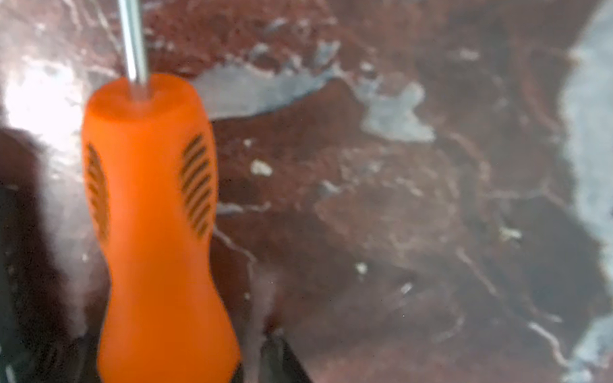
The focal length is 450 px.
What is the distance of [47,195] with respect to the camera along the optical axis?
0.241ft

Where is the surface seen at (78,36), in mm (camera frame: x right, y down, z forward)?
(-32, -20, 57)

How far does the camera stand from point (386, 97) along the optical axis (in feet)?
0.233

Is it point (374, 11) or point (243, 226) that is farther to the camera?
point (243, 226)

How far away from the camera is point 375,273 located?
0.307ft

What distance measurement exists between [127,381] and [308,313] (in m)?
0.038

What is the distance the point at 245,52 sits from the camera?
0.063m

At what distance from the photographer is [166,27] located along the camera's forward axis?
0.192ft

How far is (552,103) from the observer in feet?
0.249

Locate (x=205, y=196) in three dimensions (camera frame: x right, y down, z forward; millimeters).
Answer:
(-15, 1, 67)

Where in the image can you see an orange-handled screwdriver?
[156,206]

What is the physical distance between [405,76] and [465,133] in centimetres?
1.4

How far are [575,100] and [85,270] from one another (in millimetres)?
85

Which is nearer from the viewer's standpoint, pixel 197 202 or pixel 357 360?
pixel 197 202

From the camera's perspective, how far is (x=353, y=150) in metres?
0.076

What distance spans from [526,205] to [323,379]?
0.179 ft

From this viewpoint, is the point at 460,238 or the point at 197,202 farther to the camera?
the point at 460,238

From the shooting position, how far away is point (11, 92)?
0.198 feet
